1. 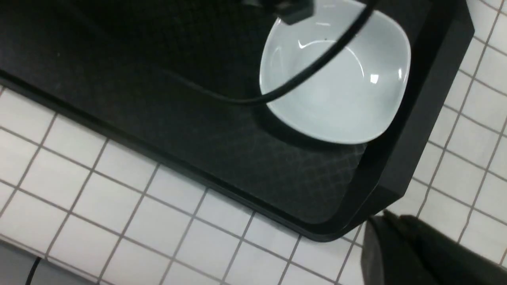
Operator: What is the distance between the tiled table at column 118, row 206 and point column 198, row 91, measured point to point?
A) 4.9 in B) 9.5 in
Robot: A
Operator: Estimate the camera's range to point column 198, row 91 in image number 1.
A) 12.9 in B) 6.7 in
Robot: A
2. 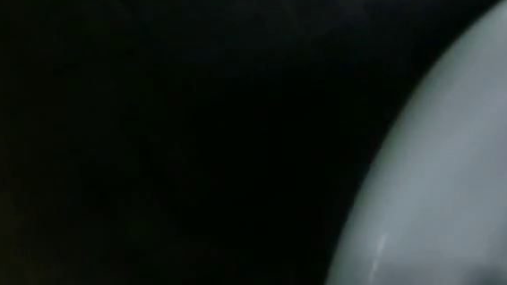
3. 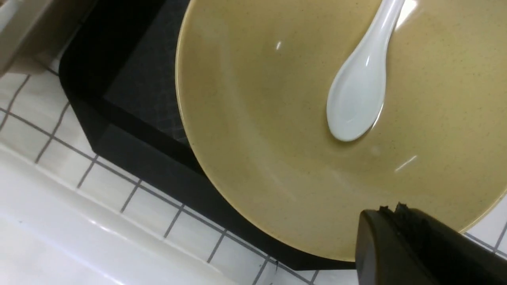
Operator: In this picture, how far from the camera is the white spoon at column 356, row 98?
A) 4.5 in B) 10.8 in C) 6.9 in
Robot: B
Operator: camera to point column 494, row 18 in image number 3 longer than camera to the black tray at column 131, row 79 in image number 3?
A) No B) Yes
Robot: A
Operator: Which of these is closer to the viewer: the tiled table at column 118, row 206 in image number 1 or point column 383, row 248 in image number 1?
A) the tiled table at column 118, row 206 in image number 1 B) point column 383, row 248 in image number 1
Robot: B
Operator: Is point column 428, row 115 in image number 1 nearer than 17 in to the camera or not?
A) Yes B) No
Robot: A
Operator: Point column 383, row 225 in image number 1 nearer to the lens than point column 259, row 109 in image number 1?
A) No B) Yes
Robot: B
